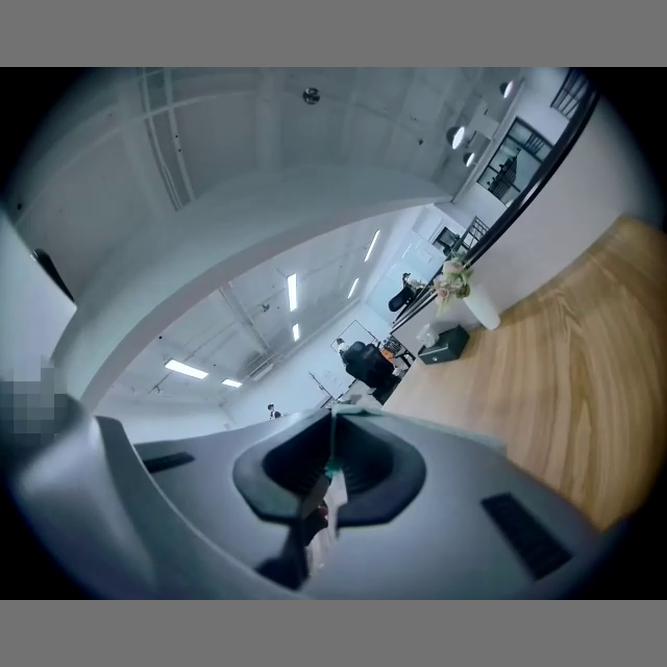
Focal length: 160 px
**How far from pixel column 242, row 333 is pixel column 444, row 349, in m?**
4.26 meters

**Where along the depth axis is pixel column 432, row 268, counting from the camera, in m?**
4.08 meters

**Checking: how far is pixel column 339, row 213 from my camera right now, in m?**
1.43 meters

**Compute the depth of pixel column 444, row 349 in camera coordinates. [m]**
0.58 meters

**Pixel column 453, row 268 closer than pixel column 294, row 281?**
yes

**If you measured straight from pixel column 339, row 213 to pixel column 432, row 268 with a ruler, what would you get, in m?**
4.01 meters

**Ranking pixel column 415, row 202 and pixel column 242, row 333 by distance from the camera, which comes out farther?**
pixel column 242, row 333

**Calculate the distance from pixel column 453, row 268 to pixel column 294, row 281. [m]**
2.94 meters

